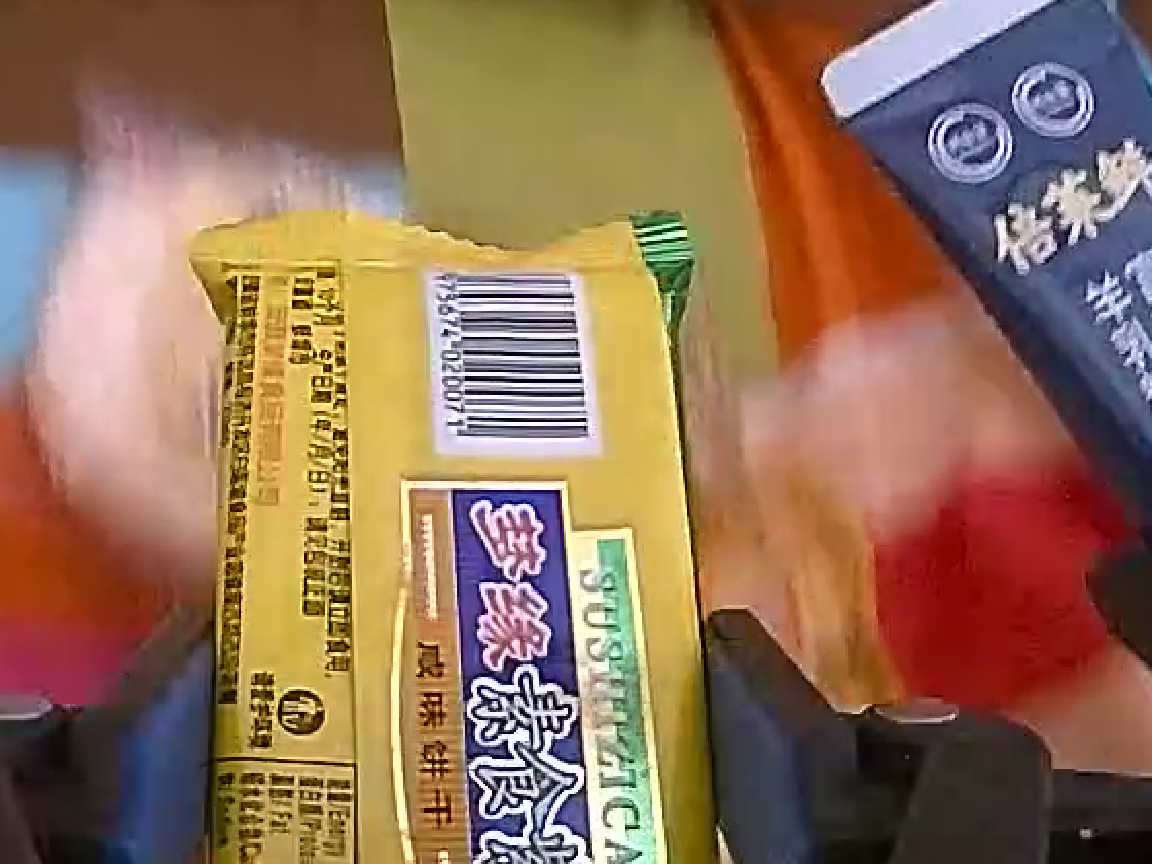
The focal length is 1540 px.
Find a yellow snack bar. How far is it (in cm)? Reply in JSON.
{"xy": [465, 852], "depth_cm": 13.1}
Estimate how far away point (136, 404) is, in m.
0.227
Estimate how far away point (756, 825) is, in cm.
11.9
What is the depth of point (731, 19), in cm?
33.7
